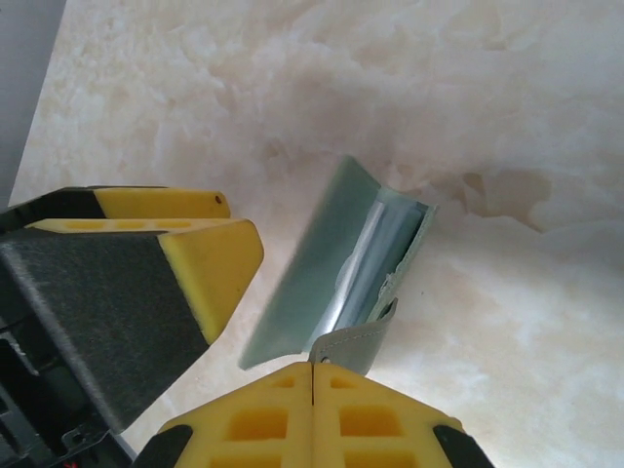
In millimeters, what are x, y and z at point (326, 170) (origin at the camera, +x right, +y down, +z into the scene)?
(9, -42, 239)

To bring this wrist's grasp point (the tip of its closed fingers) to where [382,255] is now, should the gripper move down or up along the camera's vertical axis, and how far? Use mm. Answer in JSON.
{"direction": "up", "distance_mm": 26}

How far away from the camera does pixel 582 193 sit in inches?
6.69

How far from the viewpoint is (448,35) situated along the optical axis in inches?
8.16

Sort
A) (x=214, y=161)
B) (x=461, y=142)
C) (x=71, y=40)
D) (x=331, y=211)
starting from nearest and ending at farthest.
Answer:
(x=461, y=142) < (x=331, y=211) < (x=214, y=161) < (x=71, y=40)

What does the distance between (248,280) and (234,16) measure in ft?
0.827

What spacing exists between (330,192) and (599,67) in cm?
14.4

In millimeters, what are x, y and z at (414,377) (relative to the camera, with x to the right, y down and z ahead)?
(54, 73, 200)

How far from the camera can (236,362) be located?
26.1 cm

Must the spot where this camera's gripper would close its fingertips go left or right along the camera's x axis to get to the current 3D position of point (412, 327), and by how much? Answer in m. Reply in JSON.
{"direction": "right", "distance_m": 0.053}

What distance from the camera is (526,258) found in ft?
0.587

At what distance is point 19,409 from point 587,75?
0.245m

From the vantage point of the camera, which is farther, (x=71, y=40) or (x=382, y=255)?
(x=71, y=40)

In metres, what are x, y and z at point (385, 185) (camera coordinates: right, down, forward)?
(0.042, -0.030, 0.218)

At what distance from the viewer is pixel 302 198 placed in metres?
0.246

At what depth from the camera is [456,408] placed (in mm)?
188

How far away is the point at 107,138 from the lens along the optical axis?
0.367 metres

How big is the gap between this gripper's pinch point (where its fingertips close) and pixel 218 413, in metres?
0.031

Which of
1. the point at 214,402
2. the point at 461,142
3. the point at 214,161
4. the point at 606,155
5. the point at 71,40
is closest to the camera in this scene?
the point at 214,402

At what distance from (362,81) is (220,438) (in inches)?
8.55

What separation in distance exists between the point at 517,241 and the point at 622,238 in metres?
0.040

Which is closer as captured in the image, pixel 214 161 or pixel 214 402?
pixel 214 402

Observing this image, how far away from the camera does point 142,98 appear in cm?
34.4

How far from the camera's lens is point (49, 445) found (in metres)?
0.104

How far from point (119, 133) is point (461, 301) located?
33.2cm

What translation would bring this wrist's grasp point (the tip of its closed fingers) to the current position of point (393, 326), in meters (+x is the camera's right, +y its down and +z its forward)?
(0.043, 0.012, 0.115)

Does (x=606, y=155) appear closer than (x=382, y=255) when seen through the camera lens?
Yes
